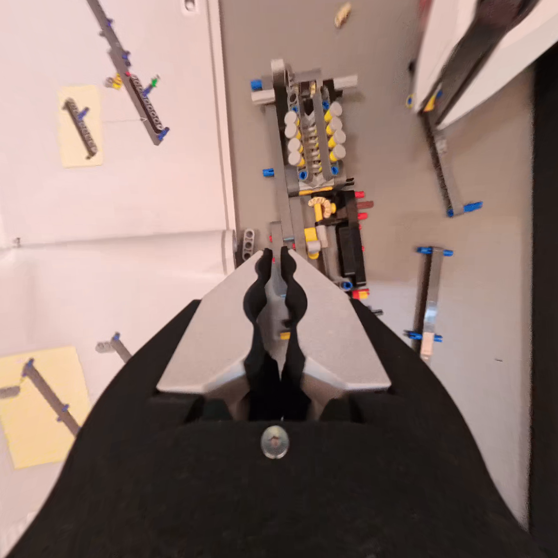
[request] Am I right that the long grey beam near column 275, row 289 is closer to the camera than the surface at column 135, row 358, or not?
a. No b. Yes
[reply] a
[request] What's the camera's distance to the grey counter near column 392, row 157?
a. 18 cm b. 28 cm
[reply] a
[request] Estimate the distance that separates the long grey beam near column 275, row 289 and the open instruction booklet near column 121, row 196.
a. 28 cm b. 59 cm c. 13 cm d. 125 cm
[reply] c
[request] Give the depth of the open instruction booklet near column 121, row 196 relative to the camera.
a. 25 cm b. 17 cm
[reply] b
[request] If you stretched a string from the surface at column 147, row 252 straight to the surface at column 292, row 38, how long would it be?
a. 19 cm b. 33 cm
[reply] a
